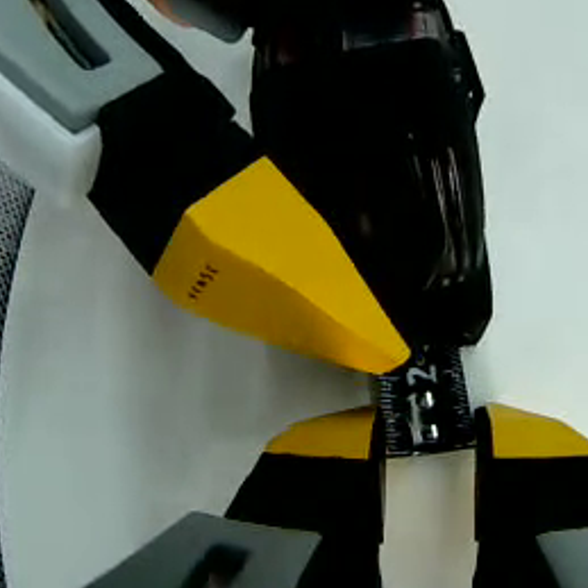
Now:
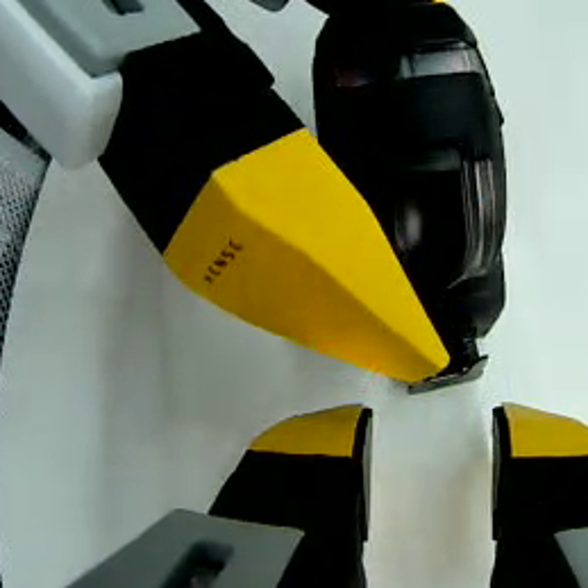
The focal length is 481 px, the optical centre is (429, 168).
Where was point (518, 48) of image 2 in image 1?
[529, 8]
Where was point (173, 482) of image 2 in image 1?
[177, 473]
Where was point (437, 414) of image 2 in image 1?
hidden
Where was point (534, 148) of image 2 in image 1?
[546, 114]
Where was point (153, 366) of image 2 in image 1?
[155, 354]
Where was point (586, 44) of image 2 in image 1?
out of view
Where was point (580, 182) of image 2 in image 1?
out of view
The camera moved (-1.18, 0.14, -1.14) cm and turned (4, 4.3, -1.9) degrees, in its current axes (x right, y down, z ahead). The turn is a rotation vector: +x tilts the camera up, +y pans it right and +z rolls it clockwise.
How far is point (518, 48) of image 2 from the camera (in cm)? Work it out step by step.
Match in image 1: (529, 8)
Lens distortion: too large to triangulate
Depth by eye ≈ 23.4 cm
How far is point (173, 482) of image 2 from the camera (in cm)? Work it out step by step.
Match in image 1: (177, 473)
Lens distortion: too large to triangulate
Depth by eye ≈ 11.9 cm
